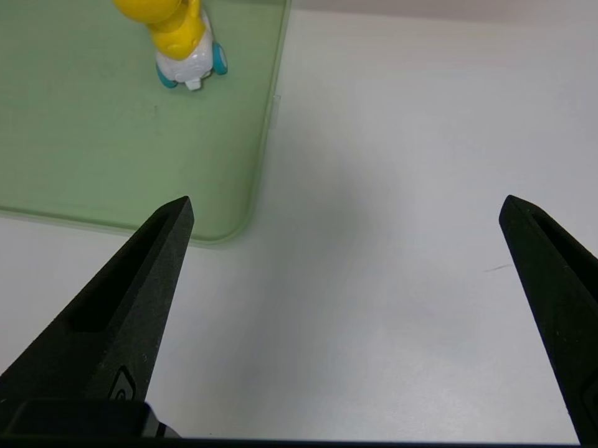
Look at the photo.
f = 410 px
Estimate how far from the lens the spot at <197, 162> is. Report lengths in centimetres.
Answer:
The depth is 35.3 cm.
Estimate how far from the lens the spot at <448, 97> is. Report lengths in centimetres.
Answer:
The depth is 33.1 cm.
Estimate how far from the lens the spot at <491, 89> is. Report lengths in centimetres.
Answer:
The depth is 32.7 cm.
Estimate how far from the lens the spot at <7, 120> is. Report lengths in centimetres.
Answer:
The depth is 38.9 cm.
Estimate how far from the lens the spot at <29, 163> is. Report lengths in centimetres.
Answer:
The depth is 37.8 cm.
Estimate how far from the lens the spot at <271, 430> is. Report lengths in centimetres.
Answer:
The depth is 30.7 cm.
